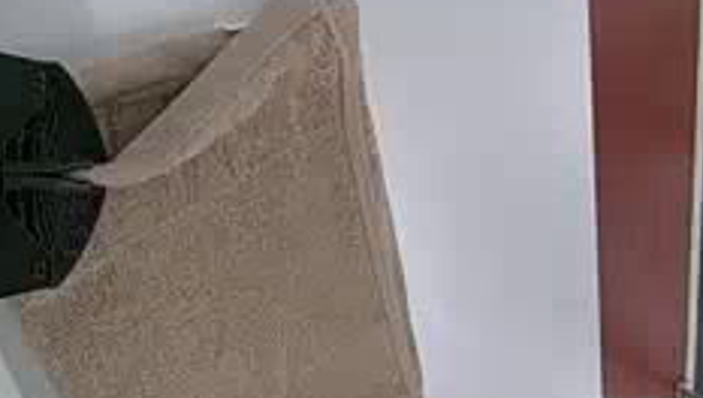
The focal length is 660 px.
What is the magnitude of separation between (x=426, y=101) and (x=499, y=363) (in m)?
0.198

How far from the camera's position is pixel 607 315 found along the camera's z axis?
100.84 inches

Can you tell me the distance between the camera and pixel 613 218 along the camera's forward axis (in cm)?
243.8

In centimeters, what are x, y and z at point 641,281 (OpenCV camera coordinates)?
(116.9, 33.4, 270.5)

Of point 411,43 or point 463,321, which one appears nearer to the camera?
point 411,43

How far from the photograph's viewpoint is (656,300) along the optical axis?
112.25 inches

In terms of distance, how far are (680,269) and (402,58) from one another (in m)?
3.044

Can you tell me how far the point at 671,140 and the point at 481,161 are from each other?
8.476 ft

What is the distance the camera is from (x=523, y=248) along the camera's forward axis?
433 mm

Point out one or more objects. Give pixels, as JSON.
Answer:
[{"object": "towel", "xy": [242, 300]}]

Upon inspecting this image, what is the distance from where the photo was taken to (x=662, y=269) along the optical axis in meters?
2.842

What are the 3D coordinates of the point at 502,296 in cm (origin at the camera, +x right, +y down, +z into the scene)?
(9.6, 6.3, 42.8)

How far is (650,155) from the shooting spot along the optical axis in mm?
2545

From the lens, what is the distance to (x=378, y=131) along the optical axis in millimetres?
324

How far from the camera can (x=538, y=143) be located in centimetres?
41.7

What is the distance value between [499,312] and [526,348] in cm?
5.0
